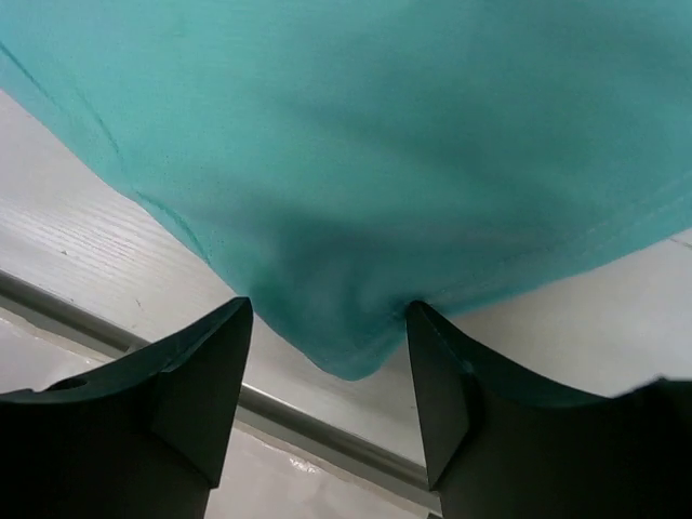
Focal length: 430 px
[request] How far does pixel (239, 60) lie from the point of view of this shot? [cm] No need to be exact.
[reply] 11 centimetres.
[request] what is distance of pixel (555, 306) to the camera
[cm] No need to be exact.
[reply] 13 centimetres.
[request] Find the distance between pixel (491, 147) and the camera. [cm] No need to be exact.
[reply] 11 centimetres.
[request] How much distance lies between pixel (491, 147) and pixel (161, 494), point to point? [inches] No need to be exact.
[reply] 4 inches.
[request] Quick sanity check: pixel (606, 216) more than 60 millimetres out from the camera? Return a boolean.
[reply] True
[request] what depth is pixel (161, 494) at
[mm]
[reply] 84 millimetres.
